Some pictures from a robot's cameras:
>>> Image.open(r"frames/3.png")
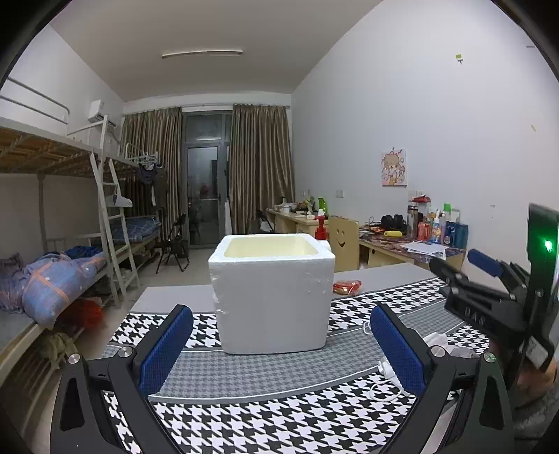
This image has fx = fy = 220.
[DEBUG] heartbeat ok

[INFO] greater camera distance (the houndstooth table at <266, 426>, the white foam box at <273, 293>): the white foam box
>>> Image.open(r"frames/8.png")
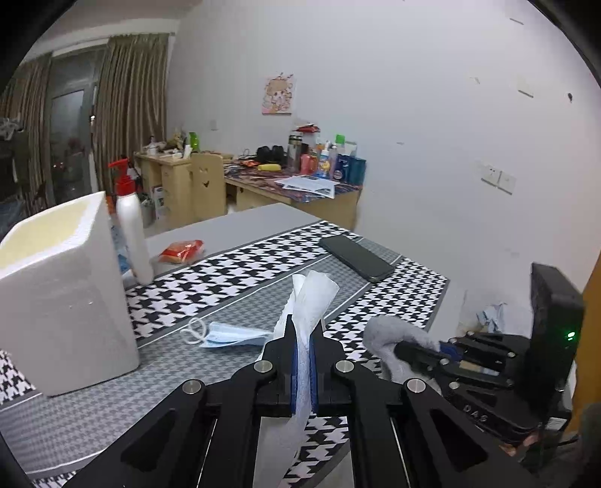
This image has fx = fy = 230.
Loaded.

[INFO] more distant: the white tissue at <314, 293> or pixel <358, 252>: pixel <358, 252>
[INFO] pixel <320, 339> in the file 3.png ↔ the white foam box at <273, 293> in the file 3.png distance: 0.1 metres
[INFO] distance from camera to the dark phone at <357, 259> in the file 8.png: 0.4 metres
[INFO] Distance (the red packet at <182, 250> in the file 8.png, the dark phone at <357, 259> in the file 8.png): 0.3 metres
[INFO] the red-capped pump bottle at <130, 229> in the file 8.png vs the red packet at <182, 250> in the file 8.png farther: the red packet
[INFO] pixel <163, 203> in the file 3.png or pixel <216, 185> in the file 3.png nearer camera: pixel <163, 203> in the file 3.png
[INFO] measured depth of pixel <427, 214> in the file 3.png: 1.2 metres
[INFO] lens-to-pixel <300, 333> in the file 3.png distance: 0.3 metres
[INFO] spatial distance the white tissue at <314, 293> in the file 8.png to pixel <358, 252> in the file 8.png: 0.4 metres
